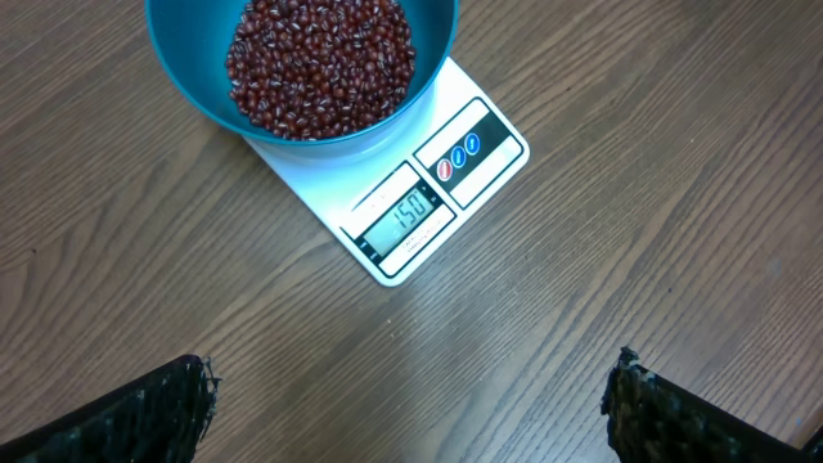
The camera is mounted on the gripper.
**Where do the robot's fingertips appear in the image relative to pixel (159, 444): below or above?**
Above

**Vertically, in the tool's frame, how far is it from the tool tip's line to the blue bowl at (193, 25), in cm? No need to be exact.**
Up by 7 cm

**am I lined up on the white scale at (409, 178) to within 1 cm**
Nope

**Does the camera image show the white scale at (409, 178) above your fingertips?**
Yep

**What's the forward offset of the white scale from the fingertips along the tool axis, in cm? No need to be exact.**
Around 22 cm

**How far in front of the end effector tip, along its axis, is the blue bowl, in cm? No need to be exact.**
Around 21 cm

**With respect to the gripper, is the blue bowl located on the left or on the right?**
Left

